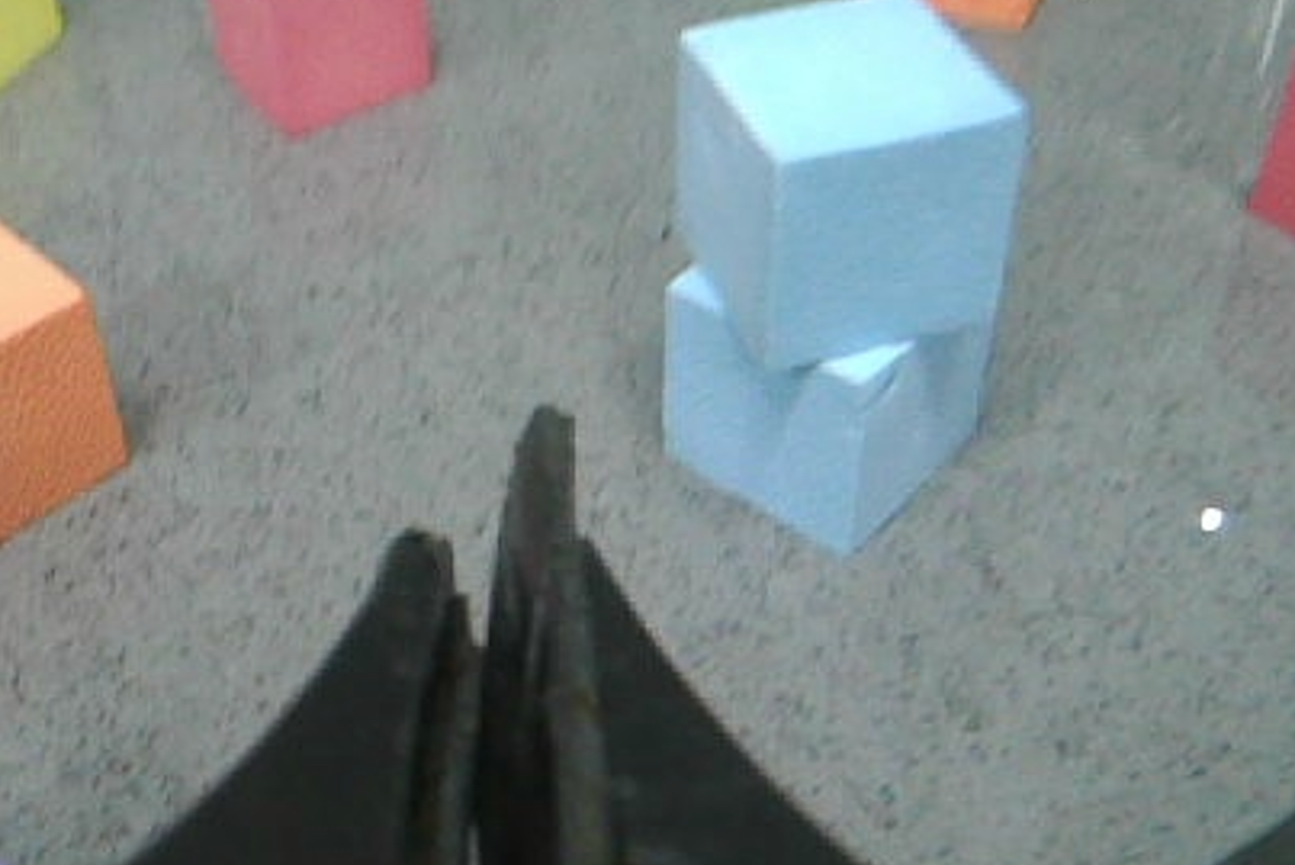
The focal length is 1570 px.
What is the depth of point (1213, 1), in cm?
61.3
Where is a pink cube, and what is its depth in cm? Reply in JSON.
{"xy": [319, 8], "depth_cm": 54.6}
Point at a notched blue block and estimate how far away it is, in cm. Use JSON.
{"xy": [853, 146], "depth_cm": 33.3}
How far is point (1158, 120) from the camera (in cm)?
54.7
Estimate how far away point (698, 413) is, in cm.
41.2
